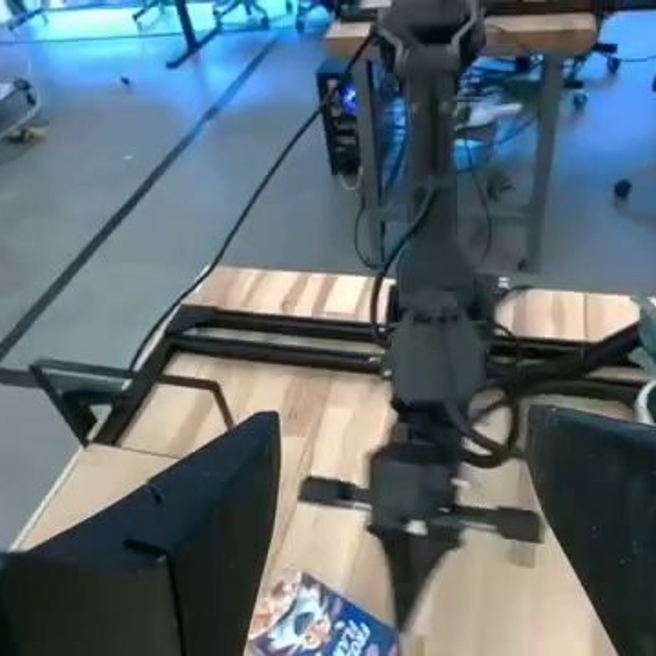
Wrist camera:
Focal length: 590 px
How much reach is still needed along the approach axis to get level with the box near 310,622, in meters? Around 0.287 meters forward.
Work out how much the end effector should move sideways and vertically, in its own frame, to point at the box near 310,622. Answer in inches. You'd move 1.6 inches left and 13.5 inches down.
